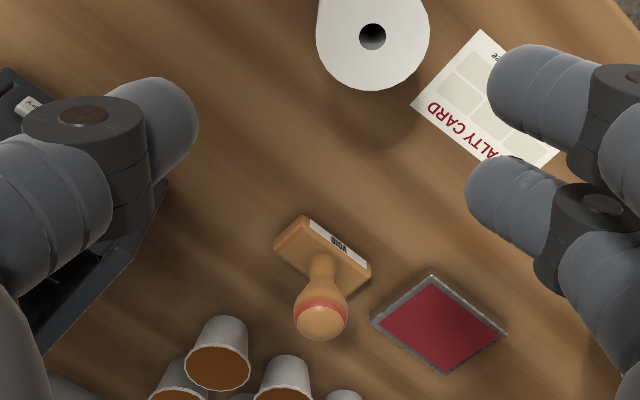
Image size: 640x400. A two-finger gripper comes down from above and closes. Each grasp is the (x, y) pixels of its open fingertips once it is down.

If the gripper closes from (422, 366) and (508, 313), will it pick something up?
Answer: Yes

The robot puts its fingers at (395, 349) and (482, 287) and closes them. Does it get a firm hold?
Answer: Yes

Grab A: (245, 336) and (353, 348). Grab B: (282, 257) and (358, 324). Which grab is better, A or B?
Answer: B

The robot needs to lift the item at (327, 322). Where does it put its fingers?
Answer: [[272, 263], [372, 315]]

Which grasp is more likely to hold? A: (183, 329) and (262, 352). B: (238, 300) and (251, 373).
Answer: A

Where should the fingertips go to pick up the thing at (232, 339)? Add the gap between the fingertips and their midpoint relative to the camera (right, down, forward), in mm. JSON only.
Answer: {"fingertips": [[177, 330], [269, 348]], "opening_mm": 67, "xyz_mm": [-69, 101, 421]}

